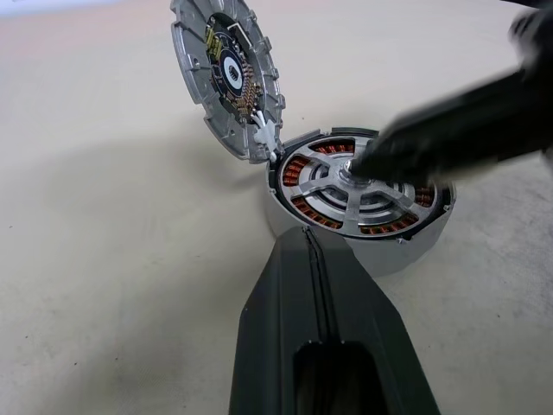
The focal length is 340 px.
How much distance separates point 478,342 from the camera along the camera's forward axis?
13.1cm

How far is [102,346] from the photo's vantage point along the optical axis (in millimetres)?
132

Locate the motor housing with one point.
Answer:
(394, 256)

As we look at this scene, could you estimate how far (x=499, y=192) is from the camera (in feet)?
0.647

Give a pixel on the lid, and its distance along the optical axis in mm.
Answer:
[227,76], 160 mm

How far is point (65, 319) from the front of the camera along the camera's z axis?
0.141 metres

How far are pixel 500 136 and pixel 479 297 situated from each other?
0.072 meters

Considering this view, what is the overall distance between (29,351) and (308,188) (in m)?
0.133

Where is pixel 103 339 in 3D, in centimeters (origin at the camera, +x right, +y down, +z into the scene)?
(-6.8, 5.2, 13.4)

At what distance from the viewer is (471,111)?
0.380 feet

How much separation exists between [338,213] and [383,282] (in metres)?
0.037

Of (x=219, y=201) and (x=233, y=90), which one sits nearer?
(x=233, y=90)

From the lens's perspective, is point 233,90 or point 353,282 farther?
point 233,90

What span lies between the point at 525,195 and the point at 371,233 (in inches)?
4.63

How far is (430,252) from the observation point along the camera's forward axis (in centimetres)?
16.5

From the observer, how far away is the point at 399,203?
15.5cm

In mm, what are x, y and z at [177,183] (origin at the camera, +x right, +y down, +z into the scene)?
(-59, -15, 205)

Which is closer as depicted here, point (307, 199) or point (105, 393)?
point (105, 393)

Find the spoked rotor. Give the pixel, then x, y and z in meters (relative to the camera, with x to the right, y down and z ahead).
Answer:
(345, 198), at (0.032, -0.005, 0.161)

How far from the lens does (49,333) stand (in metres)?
0.136
